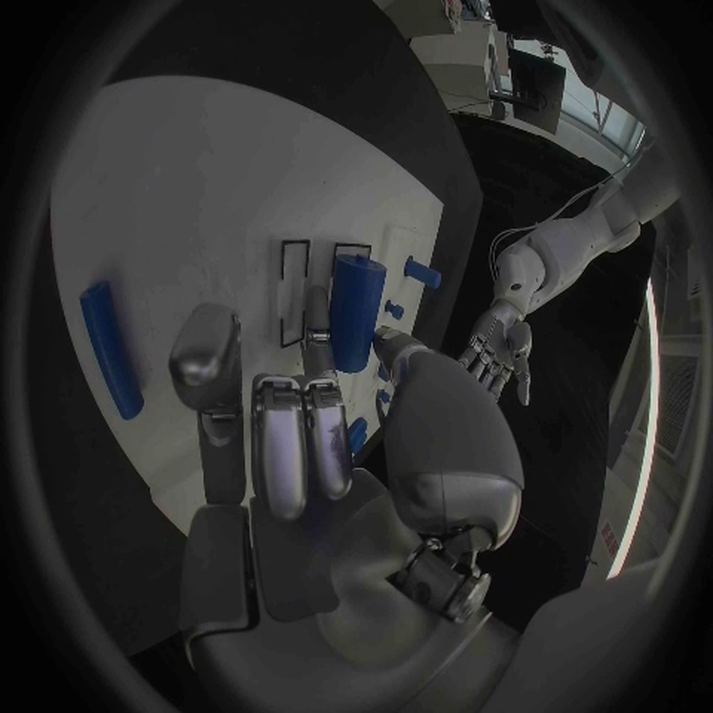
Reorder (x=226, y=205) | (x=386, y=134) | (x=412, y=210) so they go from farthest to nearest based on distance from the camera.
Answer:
(x=412, y=210), (x=386, y=134), (x=226, y=205)

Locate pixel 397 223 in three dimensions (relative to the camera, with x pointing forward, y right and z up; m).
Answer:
(0.192, 0.046, 0.110)

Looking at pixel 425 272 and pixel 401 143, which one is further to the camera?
pixel 425 272

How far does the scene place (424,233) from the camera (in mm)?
249

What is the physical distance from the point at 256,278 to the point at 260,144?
6.1 cm

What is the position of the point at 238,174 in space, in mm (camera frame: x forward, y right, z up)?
(75, -57, 72)

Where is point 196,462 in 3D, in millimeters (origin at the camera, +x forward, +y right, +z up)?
(104, -107, -60)

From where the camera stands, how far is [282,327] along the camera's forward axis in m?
0.122

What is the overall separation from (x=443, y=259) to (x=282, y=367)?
1.176 ft

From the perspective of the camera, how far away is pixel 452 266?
43.9 centimetres

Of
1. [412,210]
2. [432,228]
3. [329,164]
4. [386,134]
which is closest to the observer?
[329,164]

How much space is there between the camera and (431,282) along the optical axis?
21.3 centimetres

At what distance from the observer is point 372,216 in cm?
16.0

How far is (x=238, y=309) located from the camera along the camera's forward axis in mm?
105

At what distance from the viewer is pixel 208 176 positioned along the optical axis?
0.065 m

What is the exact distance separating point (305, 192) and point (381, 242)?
3.76 inches

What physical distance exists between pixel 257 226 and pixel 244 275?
2.3 centimetres

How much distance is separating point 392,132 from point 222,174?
0.151 metres

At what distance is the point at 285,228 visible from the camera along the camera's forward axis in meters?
0.108

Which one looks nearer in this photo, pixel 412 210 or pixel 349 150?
pixel 349 150

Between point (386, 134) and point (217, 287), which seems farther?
point (386, 134)

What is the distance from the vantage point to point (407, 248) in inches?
8.74

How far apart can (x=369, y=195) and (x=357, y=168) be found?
0.023 m
